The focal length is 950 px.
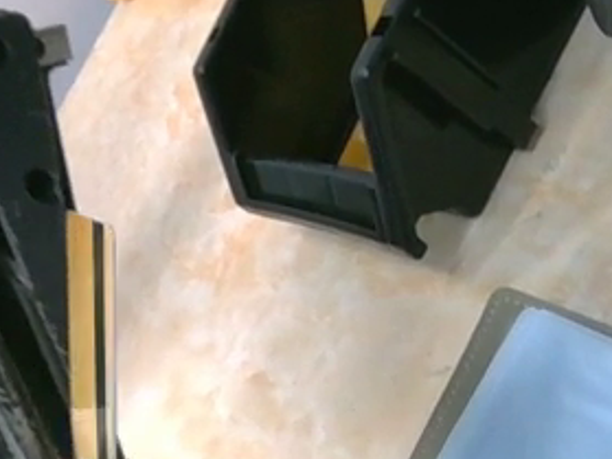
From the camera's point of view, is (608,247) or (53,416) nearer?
(53,416)

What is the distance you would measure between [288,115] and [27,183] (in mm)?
218

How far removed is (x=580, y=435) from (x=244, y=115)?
8.30 inches

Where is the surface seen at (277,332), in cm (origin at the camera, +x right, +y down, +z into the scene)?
(-1.3, 4.5, 41.8)

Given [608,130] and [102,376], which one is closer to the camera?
[102,376]

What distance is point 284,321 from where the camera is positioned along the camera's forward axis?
41.8 cm

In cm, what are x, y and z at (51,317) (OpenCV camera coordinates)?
(-5.5, 1.9, 20.0)

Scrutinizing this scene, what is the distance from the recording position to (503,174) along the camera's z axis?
0.363 metres

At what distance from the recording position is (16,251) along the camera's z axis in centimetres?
20.7

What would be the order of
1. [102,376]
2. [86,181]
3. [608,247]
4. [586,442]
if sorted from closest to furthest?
[102,376] < [586,442] < [608,247] < [86,181]

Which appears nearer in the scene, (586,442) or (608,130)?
(586,442)

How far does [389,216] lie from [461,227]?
4.2 cm

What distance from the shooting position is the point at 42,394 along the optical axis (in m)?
0.196

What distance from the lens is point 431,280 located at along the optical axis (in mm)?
363

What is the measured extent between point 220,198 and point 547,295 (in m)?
0.223

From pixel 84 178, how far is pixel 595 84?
15.83 inches

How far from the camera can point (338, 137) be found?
1.445 feet

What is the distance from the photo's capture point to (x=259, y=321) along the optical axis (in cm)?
43.3

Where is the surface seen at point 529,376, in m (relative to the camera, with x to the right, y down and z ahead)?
(0.059, 0.040, 0.265)

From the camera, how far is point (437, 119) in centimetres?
33.5

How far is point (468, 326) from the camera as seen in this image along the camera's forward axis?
13.38 inches

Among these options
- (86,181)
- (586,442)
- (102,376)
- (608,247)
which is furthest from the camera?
(86,181)

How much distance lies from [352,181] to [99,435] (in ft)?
0.696
